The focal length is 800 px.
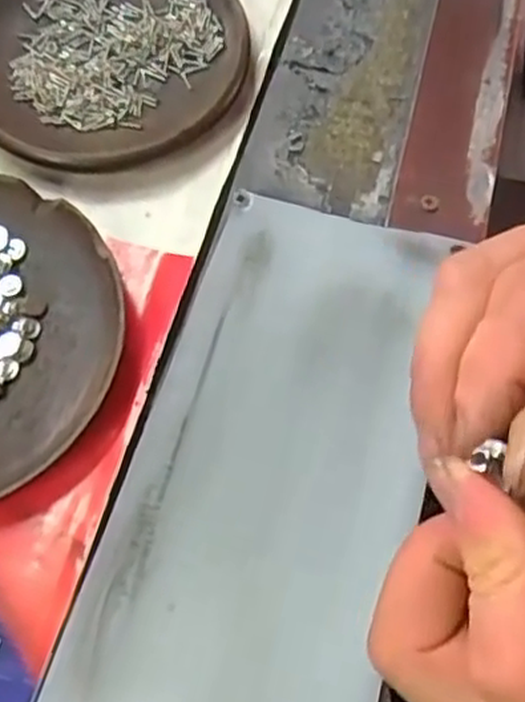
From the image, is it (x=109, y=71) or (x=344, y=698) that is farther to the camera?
(x=109, y=71)

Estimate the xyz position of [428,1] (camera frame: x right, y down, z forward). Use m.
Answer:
(0.075, -0.156, 0.339)

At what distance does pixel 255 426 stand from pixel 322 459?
2.4cm

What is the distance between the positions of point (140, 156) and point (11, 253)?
5.8cm

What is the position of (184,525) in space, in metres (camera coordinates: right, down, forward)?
(-0.024, 0.053, 0.258)

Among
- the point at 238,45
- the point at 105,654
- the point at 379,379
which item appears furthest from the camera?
the point at 238,45

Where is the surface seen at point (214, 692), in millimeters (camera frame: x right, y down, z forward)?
(-13, 97, 245)

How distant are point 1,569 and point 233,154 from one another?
6.61 inches

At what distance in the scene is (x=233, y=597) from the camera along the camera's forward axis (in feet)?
0.834

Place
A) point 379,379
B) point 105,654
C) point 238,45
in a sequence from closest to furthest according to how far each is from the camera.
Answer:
1. point 105,654
2. point 379,379
3. point 238,45

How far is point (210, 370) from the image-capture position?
275 millimetres

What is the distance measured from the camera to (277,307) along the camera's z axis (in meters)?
0.281

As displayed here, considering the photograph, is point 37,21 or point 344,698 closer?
point 344,698

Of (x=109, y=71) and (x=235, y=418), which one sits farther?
(x=109, y=71)

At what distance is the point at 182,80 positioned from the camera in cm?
31.4

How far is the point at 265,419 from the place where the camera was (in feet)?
0.882

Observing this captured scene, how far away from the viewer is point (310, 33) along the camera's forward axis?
332 mm

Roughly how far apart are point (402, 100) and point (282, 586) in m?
0.195

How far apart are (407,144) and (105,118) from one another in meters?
0.120

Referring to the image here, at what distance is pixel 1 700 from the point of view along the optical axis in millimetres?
249

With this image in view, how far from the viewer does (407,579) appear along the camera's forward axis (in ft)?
0.616

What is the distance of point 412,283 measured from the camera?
0.934ft

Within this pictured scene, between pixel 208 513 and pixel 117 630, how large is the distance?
4.1cm
